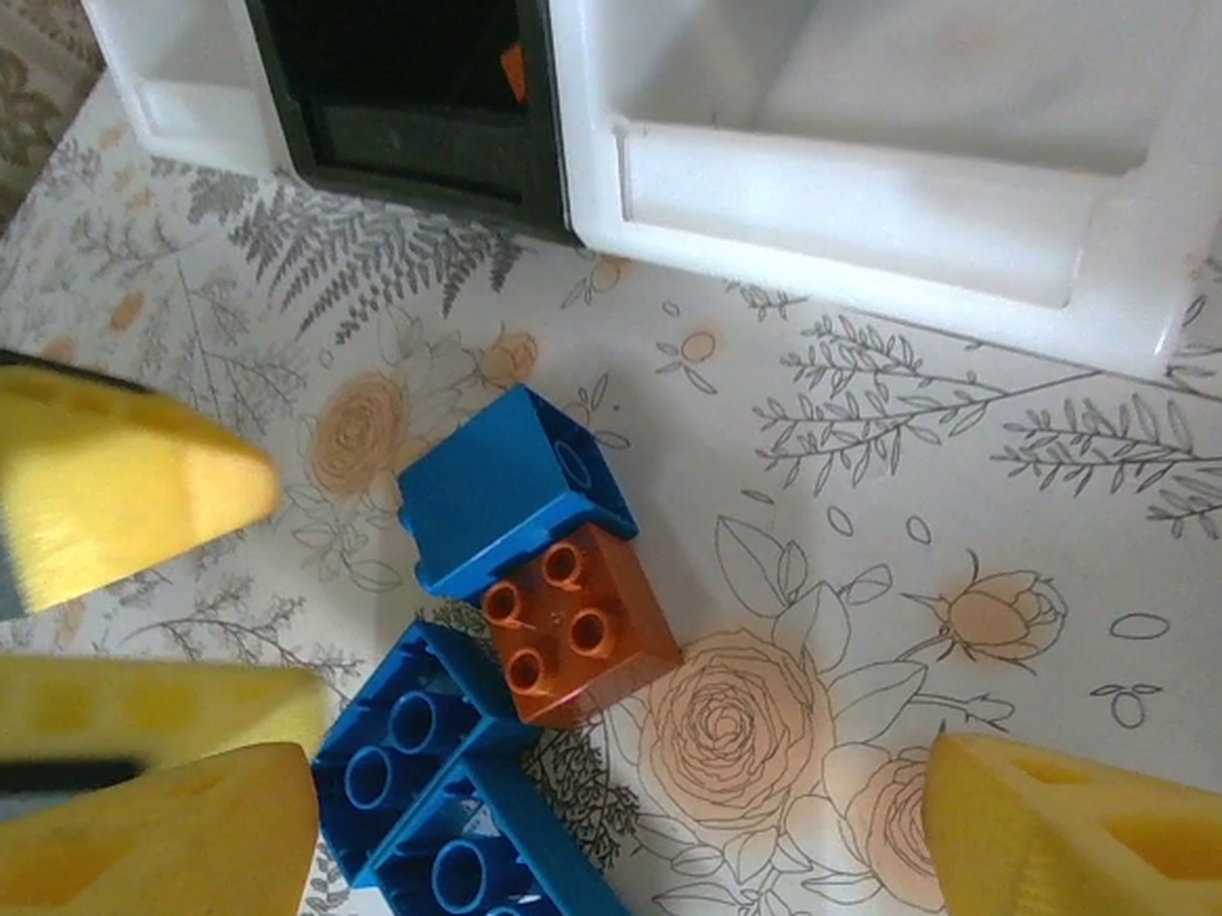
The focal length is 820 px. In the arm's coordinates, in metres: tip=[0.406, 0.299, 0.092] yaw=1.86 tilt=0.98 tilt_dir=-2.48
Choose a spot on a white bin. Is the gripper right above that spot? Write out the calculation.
White bin: at (1109, 124)
Where the gripper would land: (808, 806)
Offset right in the picture ≈ 0.080 m
Offset up in the picture ≈ 0.124 m
Picture right, in the arm's axes = (cos(yaw), sin(yaw)) = (cos(1.86), sin(1.86)) = (-0.285, 0.958)
Picture up, in the arm's axes = (-sin(yaw), cos(yaw)) = (-0.958, -0.285)
Move = offset right * picture right + offset up * picture up = 0.080 * (-0.285, 0.958) + 0.124 * (-0.958, -0.285) = (-0.142, 0.041) m
New position = tip + move = (0.406, 0.299) + (-0.142, 0.041) = (0.264, 0.340) m
Length of the move = sqrt((-0.142)^2 + 0.041^2) = 0.148 m
Lined up (within 0.02 m)? 0.148 >= 0.02, so no
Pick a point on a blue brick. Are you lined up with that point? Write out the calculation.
Blue brick: at (516, 478)
Where the gripper would land: (808, 806)
Offset right in the picture ≈ -0.045 m
Offset up in the picture ≈ 0.065 m
Picture right, in the arm's axes = (cos(yaw), sin(yaw)) = (cos(1.86), sin(1.86)) = (-0.285, 0.958)
Picture up, in the arm's axes = (-sin(yaw), cos(yaw)) = (-0.958, -0.285)
Move = offset right * picture right + offset up * picture up = -0.045 * (-0.285, 0.958) + 0.065 * (-0.958, -0.285) = (-0.049, -0.062) m
New position = tip + move = (0.406, 0.299) + (-0.049, -0.062) = (0.357, 0.237) m
Length of the move = sqrt((-0.049)^2 + (-0.062)^2) = 0.079 m
Lined up (within 0.02 m)? 0.079 >= 0.02, so no
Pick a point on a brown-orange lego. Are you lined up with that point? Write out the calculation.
Brown-orange lego: at (583, 636)
Where the gripper would land: (808, 806)
Offset right in the picture ≈ -0.036 m
Offset up in the picture ≈ 0.033 m
Picture right, in the arm's axes = (cos(yaw), sin(yaw)) = (cos(1.86), sin(1.86)) = (-0.285, 0.958)
Picture up, in the arm's axes = (-sin(yaw), cos(yaw)) = (-0.958, -0.285)
Move = offset right * picture right + offset up * picture up = -0.036 * (-0.285, 0.958) + 0.033 * (-0.958, -0.285) = (-0.021, -0.044) m
New position = tip + move = (0.406, 0.299) + (-0.021, -0.044) = (0.385, 0.255) m
Length of the move = sqrt((-0.021)^2 + (-0.044)^2) = 0.049 m
Lined up (within 0.02 m)? 0.049 >= 0.02, so no
